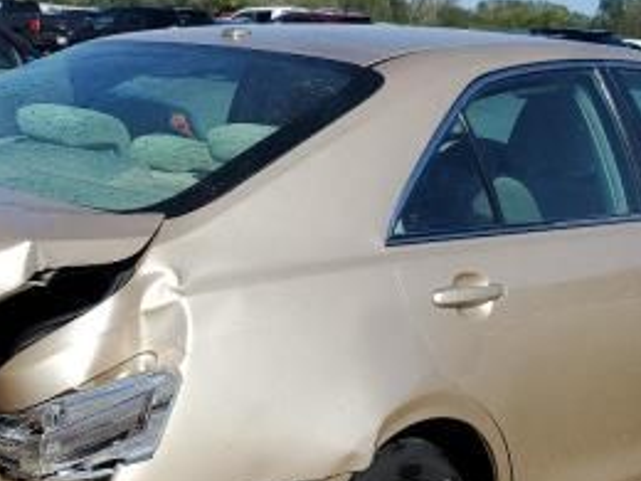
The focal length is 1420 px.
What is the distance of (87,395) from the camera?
2538mm

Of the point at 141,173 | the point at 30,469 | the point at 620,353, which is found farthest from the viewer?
the point at 620,353

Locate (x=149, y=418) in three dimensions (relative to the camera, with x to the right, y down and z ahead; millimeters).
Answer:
(-314, 325, 2575)

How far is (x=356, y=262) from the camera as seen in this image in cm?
309

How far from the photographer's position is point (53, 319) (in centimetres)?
263

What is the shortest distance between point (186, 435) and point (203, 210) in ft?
1.69

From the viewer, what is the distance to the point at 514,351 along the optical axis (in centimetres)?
342

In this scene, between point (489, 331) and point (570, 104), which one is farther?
point (570, 104)

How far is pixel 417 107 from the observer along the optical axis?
346cm

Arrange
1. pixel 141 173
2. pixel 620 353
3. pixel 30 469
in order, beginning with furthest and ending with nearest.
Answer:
pixel 620 353
pixel 141 173
pixel 30 469

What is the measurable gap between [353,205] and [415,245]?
19 cm

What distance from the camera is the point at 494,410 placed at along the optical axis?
3360 millimetres

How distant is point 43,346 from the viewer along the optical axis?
2.59 m

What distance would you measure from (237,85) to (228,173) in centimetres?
60

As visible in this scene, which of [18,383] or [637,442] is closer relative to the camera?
[18,383]

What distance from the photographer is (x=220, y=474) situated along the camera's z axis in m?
2.64

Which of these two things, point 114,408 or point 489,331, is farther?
point 489,331

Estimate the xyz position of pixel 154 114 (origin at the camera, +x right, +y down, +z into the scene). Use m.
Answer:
(-0.42, -0.31, 3.54)

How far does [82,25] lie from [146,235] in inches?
1165

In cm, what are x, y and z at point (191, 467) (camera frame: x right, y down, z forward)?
(-24, 42, 260)

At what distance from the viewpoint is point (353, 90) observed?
3451mm

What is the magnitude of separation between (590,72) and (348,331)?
61.0 inches

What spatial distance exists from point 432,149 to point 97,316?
44.7 inches
